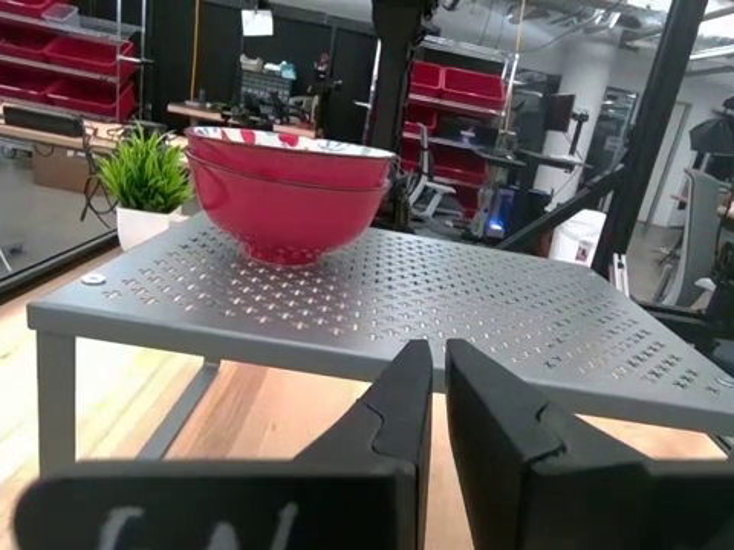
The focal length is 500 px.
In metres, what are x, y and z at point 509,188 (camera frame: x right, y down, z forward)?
(1.019, -0.613, 3.469)

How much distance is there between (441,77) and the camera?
3.50 metres

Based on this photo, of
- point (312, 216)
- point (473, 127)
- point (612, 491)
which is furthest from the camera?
point (473, 127)

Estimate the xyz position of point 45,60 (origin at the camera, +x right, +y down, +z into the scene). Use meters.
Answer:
(-2.283, -1.527, 3.642)

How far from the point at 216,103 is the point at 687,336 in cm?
356.6

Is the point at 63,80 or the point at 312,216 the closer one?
the point at 312,216

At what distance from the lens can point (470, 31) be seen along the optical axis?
3.73 m

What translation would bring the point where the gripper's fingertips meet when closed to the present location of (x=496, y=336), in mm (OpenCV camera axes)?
(47, 10, 133)

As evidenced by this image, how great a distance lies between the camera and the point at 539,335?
250mm

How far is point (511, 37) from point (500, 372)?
4213mm

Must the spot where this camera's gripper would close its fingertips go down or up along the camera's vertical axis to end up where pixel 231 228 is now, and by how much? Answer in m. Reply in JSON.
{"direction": "up", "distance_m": 0.045}

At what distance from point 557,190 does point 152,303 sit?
351.0 cm

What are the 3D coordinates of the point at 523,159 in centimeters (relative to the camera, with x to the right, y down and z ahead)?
(110.1, -80.8, 341.3)

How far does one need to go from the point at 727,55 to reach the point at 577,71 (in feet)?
4.32

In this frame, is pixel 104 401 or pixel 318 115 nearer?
pixel 104 401

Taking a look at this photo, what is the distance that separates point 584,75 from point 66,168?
12.660 ft

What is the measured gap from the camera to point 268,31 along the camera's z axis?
354.1 centimetres

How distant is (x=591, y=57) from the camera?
3.64 metres

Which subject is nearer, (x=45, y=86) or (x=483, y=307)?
(x=483, y=307)

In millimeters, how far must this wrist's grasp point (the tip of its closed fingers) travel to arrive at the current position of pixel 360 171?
158

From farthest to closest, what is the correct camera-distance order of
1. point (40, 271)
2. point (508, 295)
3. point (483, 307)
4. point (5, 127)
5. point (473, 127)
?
point (473, 127), point (5, 127), point (40, 271), point (508, 295), point (483, 307)

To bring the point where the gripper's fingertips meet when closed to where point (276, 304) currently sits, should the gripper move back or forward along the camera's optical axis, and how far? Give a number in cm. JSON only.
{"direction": "forward", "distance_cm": 12.5}

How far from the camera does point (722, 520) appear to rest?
3.3 centimetres

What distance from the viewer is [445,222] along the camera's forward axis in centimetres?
347.7

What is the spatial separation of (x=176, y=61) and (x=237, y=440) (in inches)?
152.58

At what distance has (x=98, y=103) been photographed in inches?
146.81

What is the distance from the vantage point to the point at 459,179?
361.2 centimetres
